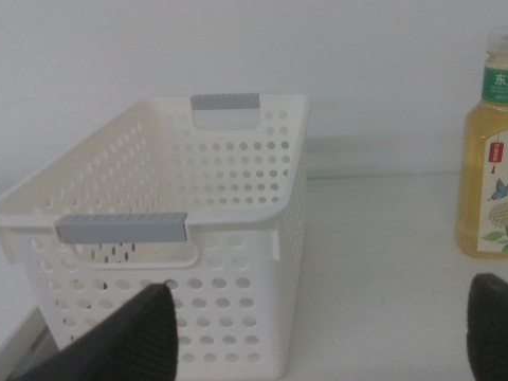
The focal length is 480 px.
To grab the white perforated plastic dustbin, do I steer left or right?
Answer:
left
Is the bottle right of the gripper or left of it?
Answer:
right
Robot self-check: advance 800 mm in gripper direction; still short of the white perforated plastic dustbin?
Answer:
no
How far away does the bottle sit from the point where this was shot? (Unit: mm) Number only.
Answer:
401
